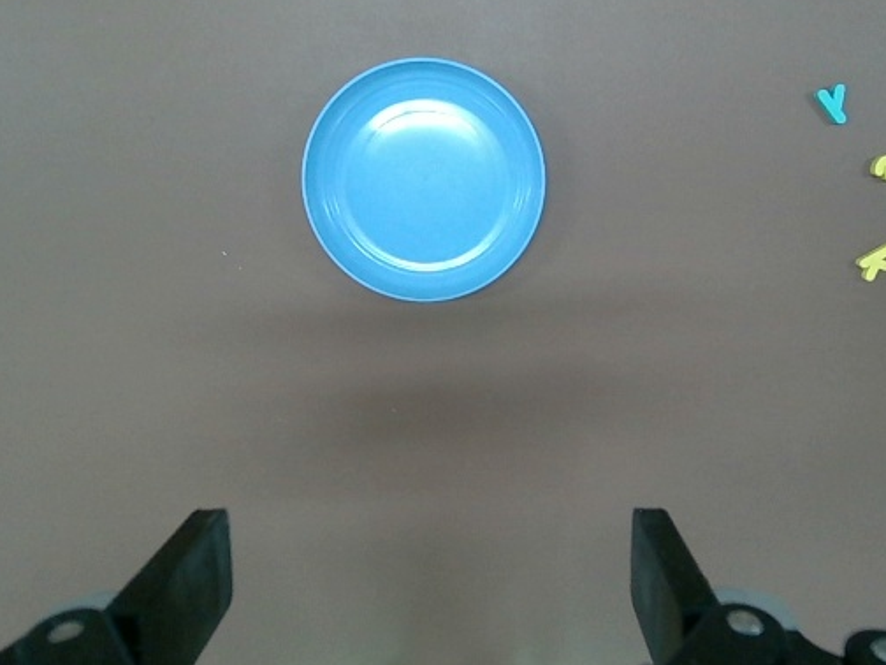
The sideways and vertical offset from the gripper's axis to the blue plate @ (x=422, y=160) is 3.5 centimeters left and 11.4 centimeters up.
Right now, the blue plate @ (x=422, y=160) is 43.2 centimeters from the gripper tips.
